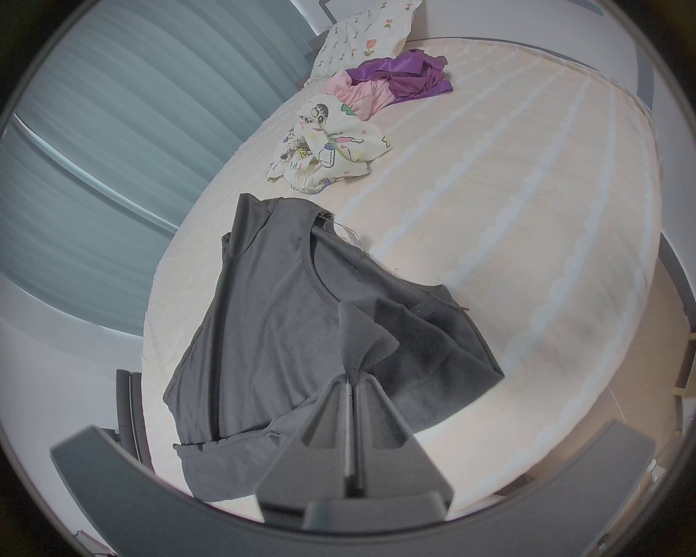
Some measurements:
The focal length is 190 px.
distance from the surface at (187, 327) to the surface at (342, 174): 0.480 m
the surface at (232, 128) farther than the surface at (265, 273) by: 0.697 m
the surface at (342, 174) depth estimate: 0.226 m
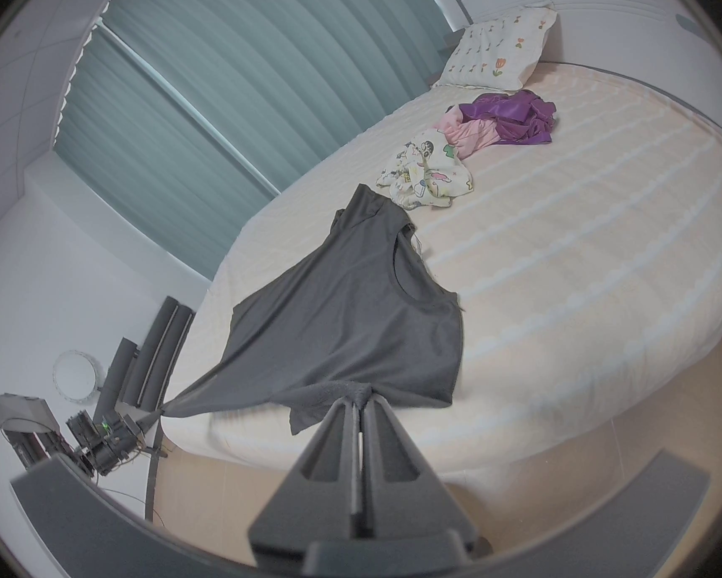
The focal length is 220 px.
distance from the surface at (398, 301) to the surface at (327, 285): 0.171 m
the surface at (398, 301) farther than the surface at (492, 374) by: 0.124 m
the surface at (327, 285) depth estimate: 0.439 m
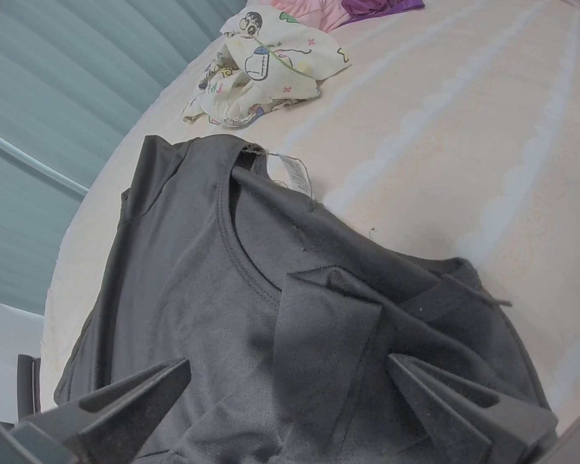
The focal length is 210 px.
distance from the surface at (373, 154) to the surface at (355, 162): 0.013 m
the surface at (221, 257) farther than the surface at (221, 354) by: 0.033 m
the surface at (336, 232) depth estimate: 0.111 m
